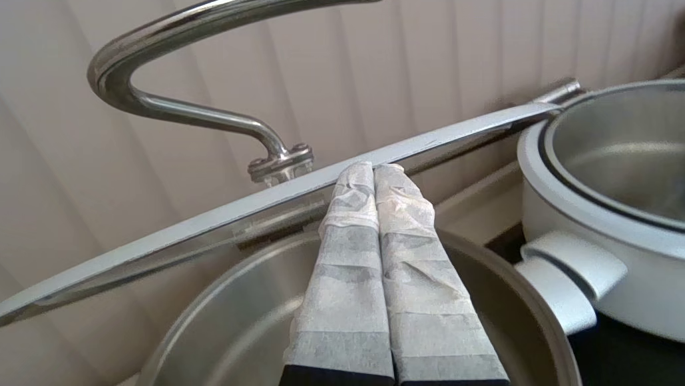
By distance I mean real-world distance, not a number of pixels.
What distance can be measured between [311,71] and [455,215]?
0.25 metres

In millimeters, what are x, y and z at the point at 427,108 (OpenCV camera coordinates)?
(96, -96, 493)

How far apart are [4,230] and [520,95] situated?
0.56 m

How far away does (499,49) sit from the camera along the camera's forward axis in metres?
0.50

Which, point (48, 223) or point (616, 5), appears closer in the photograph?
point (48, 223)

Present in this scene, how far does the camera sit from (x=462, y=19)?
1.488ft

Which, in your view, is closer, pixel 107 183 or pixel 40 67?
pixel 40 67

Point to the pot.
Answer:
(221, 360)

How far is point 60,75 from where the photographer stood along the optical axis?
308 millimetres

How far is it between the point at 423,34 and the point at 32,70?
0.34m

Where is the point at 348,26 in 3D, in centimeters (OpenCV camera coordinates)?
(0.5, -15.1, 39.6)

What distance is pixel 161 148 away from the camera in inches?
14.59

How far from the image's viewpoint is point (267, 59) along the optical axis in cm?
37.8

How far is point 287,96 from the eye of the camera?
1.329 feet

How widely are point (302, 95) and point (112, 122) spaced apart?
166mm

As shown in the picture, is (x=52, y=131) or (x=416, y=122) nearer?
(x=52, y=131)

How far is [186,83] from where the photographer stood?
1.160ft

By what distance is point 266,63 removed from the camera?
1.244ft
